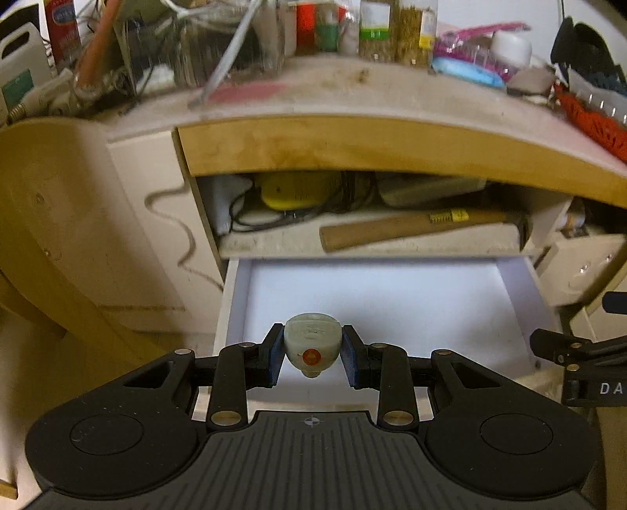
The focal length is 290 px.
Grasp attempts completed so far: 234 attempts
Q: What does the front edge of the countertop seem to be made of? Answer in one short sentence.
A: It seems to be made of wood.
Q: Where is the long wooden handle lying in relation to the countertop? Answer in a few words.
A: On the shelf under the countertop
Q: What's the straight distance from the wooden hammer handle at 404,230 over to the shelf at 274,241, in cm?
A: The distance separating the wooden hammer handle at 404,230 and the shelf at 274,241 is roughly 15.3 centimeters.
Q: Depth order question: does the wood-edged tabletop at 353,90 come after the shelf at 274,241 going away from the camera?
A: no
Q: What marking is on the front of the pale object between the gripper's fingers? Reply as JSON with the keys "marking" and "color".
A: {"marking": "round spot", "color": "orange-red"}
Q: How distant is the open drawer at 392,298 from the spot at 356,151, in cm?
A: The open drawer at 392,298 lies at a distance from the spot at 356,151 of about 23.0 centimeters.
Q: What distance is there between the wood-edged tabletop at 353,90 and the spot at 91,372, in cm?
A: In the real scene, the wood-edged tabletop at 353,90 and the spot at 91,372 are separated by 60.4 centimeters, point to point.
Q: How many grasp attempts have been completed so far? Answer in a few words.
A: 234 attempts
